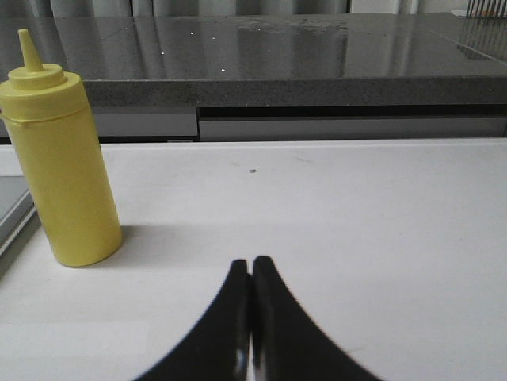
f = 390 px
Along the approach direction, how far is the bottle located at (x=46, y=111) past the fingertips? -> 18.1 cm or so.
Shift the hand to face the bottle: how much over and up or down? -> Adjust 15.0 cm to the left and 1.9 cm up.
